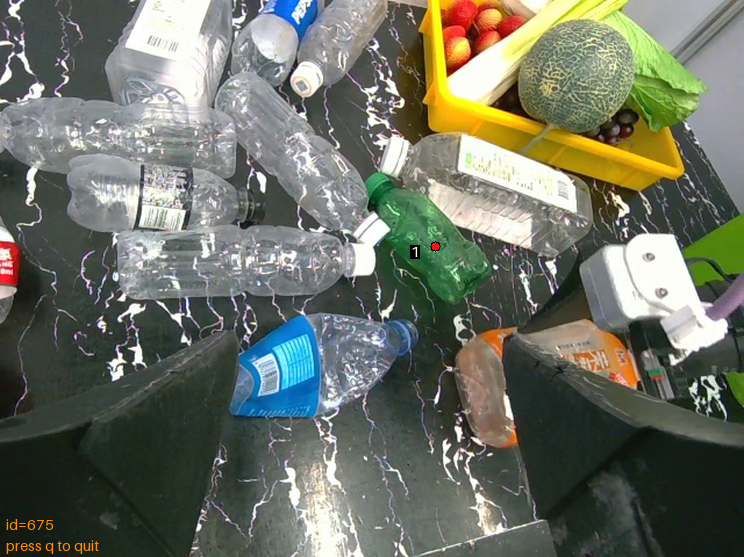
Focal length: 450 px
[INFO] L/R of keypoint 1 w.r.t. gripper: right
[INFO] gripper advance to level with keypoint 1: 228 mm
